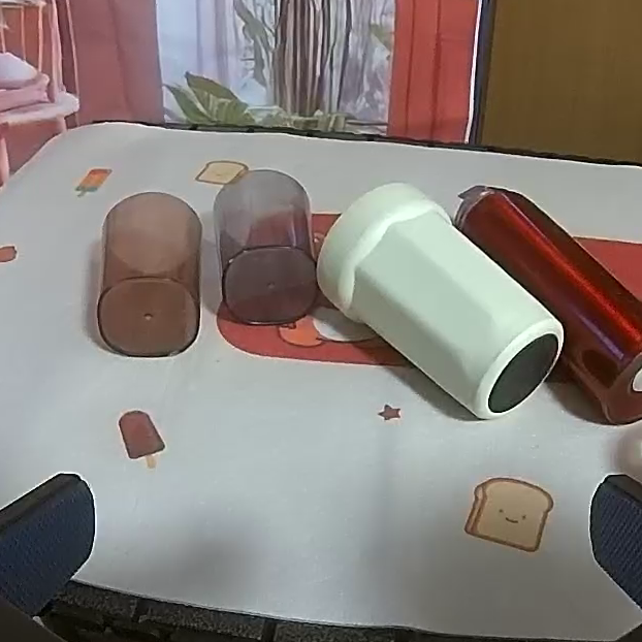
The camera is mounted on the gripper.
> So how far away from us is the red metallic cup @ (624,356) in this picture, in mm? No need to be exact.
408
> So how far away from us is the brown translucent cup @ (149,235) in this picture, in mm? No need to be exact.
470
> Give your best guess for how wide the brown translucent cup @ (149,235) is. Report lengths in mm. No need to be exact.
59
